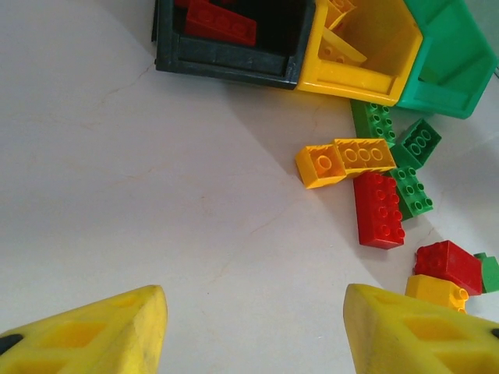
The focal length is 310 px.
1. On screen, must the black container @ (273, 62) move down or up to reach the red two-by-four brick @ (376, 199)?
down
2. On screen, relative to the yellow-orange lego @ (437, 291), is the yellow bin @ (361, 60) up or down?
up
3. Looking at the picture, would you say the black container @ (273, 62) is left or right of the yellow bin @ (361, 60)?
left
